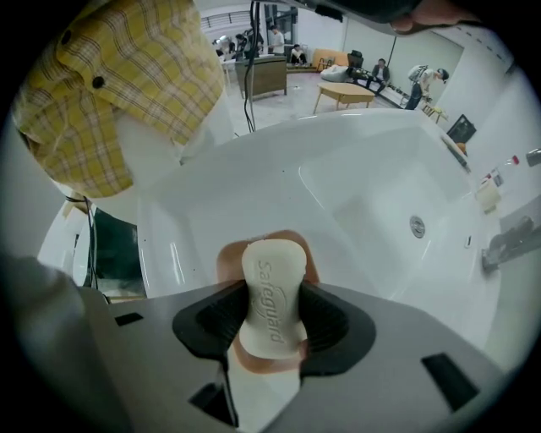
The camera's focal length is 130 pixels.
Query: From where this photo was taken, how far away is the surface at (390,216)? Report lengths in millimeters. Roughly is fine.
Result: Approx. 155 millimeters.
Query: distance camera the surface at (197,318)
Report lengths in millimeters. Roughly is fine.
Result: Approx. 48 millimeters.
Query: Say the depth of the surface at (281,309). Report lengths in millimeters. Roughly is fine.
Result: Approx. 82 millimeters.
